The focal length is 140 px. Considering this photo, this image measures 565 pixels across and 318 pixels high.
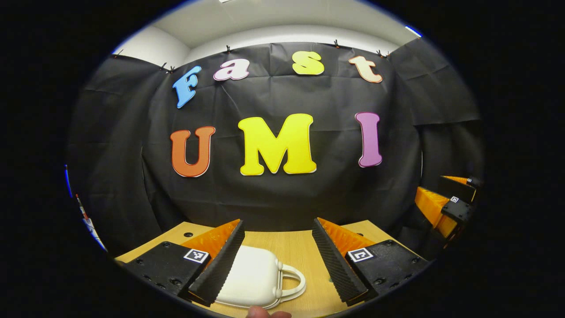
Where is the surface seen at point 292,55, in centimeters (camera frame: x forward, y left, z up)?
(58.3, -6.1, 68.4)

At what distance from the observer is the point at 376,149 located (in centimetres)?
57.3

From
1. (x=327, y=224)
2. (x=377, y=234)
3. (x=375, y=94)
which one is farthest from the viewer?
(x=375, y=94)

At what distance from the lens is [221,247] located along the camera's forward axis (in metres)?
0.075

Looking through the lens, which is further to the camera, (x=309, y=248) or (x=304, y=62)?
(x=304, y=62)

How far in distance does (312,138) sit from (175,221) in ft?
3.242

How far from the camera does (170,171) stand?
0.613m

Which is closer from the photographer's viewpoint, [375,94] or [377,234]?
[377,234]

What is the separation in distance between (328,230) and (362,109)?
0.701 meters

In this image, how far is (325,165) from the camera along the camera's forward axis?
58.7 centimetres

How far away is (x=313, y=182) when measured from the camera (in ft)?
1.930

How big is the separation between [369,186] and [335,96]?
531 mm

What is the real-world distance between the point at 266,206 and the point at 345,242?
551mm

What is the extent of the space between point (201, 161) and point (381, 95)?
3.447 feet

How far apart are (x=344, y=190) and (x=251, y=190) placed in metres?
0.425

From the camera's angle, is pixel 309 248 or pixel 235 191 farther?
pixel 235 191

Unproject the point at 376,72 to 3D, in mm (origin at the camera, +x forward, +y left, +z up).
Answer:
(550, -598, 633)

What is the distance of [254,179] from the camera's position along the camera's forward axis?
23.31 inches

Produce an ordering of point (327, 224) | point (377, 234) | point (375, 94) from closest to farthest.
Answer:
point (327, 224) → point (377, 234) → point (375, 94)

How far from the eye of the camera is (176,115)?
2.007ft

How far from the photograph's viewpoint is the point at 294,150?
23.12 inches

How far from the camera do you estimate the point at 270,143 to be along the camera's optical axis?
58.8 centimetres

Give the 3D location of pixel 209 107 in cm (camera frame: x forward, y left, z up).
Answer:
(61.4, 37.6, 31.7)
